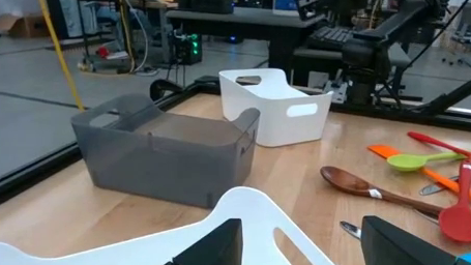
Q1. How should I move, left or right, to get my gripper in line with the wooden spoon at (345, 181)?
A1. right

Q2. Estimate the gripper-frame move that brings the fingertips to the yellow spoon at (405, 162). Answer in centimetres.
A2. 19 to the right, 10 down, 36 forward

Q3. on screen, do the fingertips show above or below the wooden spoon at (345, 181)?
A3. Below.

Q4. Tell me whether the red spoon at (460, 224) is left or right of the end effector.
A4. right

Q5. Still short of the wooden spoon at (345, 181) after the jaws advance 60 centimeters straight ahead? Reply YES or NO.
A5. NO.

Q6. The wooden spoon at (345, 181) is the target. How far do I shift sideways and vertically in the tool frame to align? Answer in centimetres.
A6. 9 to the right, 11 down

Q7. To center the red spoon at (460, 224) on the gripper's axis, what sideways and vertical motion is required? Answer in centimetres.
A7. 19 to the right, 12 down

